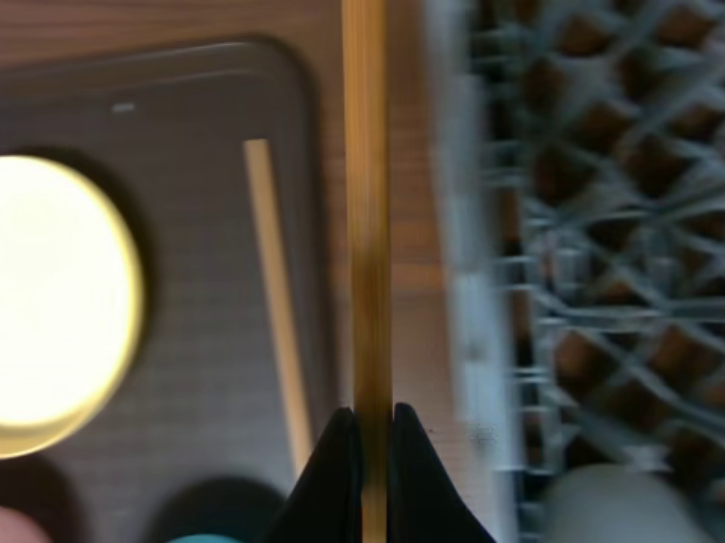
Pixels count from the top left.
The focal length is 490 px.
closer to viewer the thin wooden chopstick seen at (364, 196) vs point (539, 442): The thin wooden chopstick seen at (364, 196)
